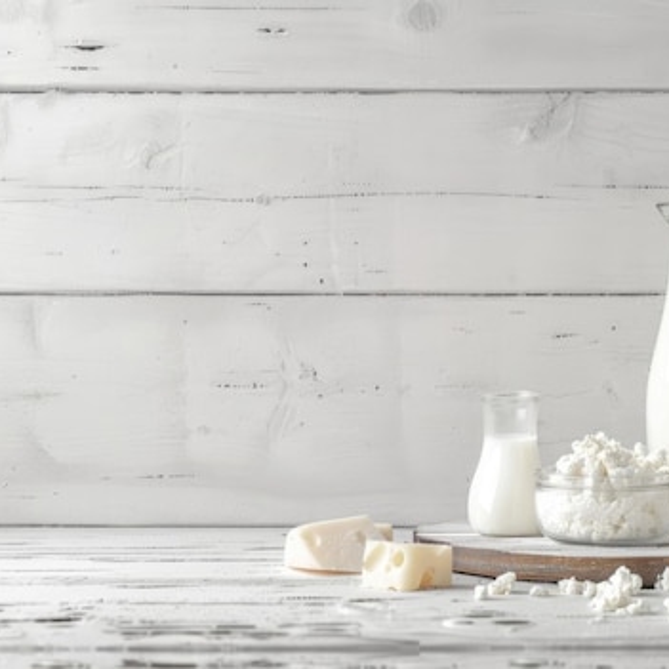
Euclidean the cheese slice at (332,544)–the small glass milk bottle at (506,466): 0.16 meters
Euclidean the spot at (332,48)–the spot at (431,281): 0.23 meters
Euclidean the spot at (506,121)–the spot at (424,265): 0.15 meters
measured depth of the cheese slice at (332,544): 1.86 meters
camera depth of the small glass milk bottle: 1.92 meters
lens-to-spot at (431,281) distance: 2.17 meters
the spot at (424,265) range from camera: 2.17 meters
